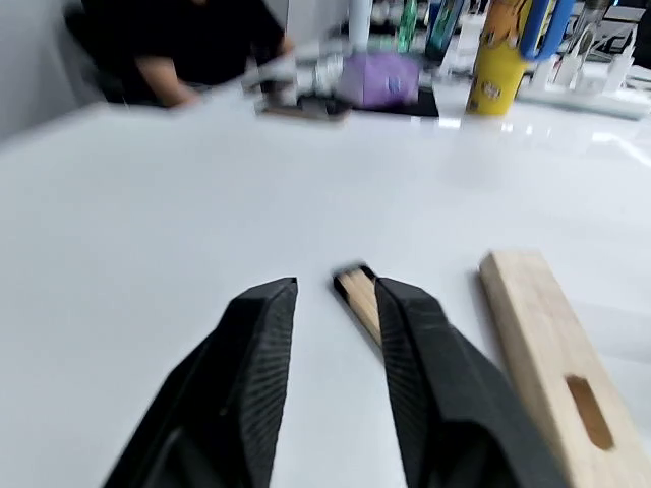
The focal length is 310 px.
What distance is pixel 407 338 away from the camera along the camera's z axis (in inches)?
2.51

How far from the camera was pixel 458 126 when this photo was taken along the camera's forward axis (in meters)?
0.46

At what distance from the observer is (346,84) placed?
20.54 inches

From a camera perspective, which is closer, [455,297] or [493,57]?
[455,297]

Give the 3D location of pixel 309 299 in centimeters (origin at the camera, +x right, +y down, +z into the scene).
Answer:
(-1.4, 2.0, 18.7)

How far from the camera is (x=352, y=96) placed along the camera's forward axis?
20.34 inches

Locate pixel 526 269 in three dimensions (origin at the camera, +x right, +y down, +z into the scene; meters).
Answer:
(0.118, 0.002, 0.189)

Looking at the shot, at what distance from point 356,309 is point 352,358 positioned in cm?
3.0

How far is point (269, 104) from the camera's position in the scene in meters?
0.48

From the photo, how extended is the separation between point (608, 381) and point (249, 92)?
24.29 inches

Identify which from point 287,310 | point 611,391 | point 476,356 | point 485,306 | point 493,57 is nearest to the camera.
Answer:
point 476,356

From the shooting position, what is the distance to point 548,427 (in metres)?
0.13

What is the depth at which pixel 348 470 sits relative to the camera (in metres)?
0.12

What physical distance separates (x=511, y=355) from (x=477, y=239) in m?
0.11

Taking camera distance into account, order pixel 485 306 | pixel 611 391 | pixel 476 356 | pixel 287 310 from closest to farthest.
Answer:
pixel 476 356, pixel 287 310, pixel 611 391, pixel 485 306

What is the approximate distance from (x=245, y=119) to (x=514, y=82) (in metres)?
0.41

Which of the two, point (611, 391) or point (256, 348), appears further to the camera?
point (611, 391)

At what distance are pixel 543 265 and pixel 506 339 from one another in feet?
0.20

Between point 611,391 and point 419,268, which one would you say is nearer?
point 611,391

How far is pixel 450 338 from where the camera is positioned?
2.48 inches

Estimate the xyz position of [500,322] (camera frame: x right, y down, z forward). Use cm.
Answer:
(9.5, 3.2, 17.5)

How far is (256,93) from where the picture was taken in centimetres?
55.1

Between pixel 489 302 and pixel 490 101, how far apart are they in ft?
1.47
